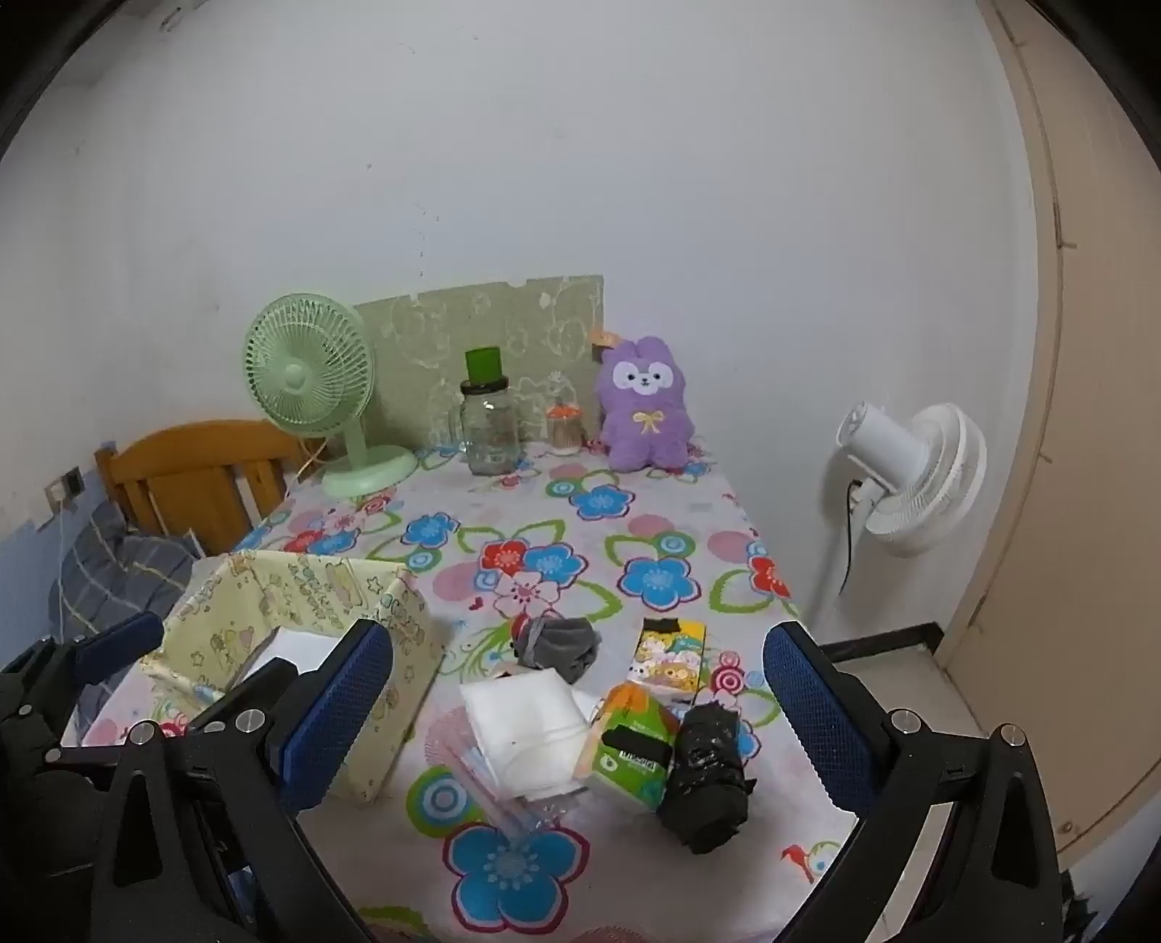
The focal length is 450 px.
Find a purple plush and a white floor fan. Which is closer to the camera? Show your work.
Purple plush: at (646, 427), depth ≈ 62.8 cm
White floor fan: at (925, 469), depth ≈ 56.7 cm
Comparison: 56.7 < 62.8
Closer: white floor fan
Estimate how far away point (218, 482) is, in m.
0.801
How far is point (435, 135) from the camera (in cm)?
53.7
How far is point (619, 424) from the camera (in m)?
0.644
